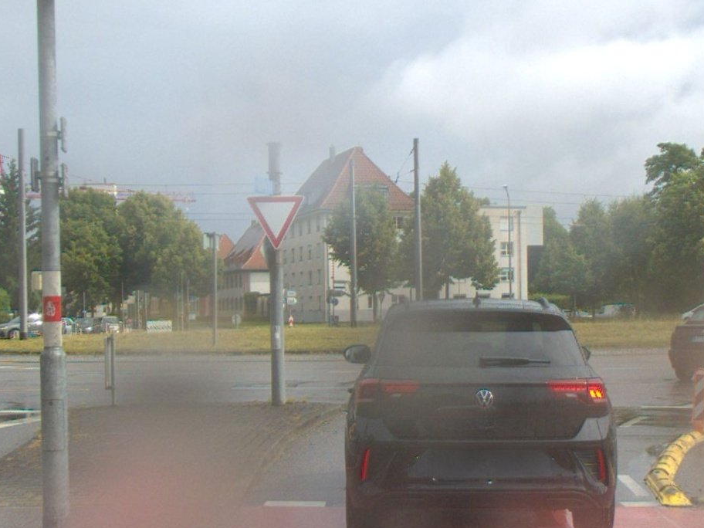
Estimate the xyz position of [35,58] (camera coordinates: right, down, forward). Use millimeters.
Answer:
(-1955, -1209, 7832)

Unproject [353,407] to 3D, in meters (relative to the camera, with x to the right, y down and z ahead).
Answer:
(0.01, 0.83, 7.56)

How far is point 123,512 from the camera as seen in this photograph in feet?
30.2

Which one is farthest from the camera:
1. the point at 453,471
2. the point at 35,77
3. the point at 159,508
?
the point at 159,508

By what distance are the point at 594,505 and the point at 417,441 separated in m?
1.13

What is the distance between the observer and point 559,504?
24.3 ft

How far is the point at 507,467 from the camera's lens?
737cm

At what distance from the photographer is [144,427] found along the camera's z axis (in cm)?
1498

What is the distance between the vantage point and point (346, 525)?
24.6 ft

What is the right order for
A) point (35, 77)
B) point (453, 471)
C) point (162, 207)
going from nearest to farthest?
point (453, 471) < point (35, 77) < point (162, 207)

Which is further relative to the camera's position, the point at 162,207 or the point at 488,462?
the point at 162,207

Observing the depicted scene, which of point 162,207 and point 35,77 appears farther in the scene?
point 162,207

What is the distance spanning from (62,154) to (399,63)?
10.5 m

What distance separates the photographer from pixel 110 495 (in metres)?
10.0

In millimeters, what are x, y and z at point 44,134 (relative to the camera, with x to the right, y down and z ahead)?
(-1917, -768, 7891)

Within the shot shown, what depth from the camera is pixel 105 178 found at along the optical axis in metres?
7.80

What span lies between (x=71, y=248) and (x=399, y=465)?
243 cm

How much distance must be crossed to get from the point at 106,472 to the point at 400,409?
444 cm

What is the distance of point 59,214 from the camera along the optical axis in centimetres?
780

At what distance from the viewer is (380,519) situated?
7.47 metres

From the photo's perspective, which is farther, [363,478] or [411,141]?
[411,141]

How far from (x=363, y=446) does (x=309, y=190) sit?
35.2 feet

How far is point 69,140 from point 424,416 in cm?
275
